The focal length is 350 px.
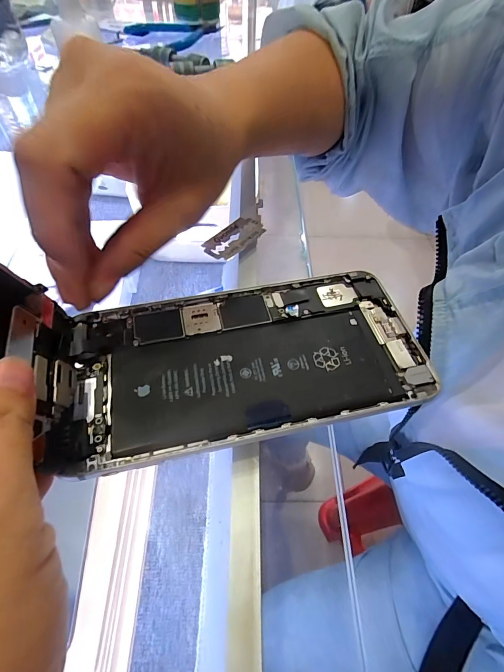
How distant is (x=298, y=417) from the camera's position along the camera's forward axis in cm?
13.9

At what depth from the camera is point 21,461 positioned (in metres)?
0.08

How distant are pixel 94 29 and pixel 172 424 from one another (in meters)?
0.32

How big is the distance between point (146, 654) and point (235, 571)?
28.2 cm

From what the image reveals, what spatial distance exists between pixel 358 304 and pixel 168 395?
0.337ft

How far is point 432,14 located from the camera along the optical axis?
235 mm

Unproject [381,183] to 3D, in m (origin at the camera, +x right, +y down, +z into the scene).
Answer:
(0.115, -0.135, 0.309)

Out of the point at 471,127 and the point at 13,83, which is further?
the point at 13,83

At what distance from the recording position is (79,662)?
0.24 metres

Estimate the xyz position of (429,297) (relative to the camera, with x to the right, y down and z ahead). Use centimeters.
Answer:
(11.2, -2.4, 21.9)

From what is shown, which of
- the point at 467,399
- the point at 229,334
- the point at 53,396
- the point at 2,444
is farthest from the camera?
the point at 467,399

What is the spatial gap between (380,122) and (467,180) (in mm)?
79

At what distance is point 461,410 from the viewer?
0.22 metres

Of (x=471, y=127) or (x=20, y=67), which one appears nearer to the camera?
(x=471, y=127)

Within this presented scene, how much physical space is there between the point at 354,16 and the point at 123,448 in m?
0.33

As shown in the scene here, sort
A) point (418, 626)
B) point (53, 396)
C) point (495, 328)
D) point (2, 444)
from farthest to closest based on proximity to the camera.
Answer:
point (418, 626)
point (495, 328)
point (53, 396)
point (2, 444)

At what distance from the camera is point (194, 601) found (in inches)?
12.66

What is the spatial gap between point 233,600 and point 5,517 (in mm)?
79

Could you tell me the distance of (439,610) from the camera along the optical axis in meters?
0.36

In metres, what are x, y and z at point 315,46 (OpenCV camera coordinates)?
(0.045, -0.203, 0.245)

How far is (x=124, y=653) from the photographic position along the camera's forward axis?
0.906ft

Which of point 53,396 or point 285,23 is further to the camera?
point 285,23

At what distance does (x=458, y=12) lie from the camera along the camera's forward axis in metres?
0.23
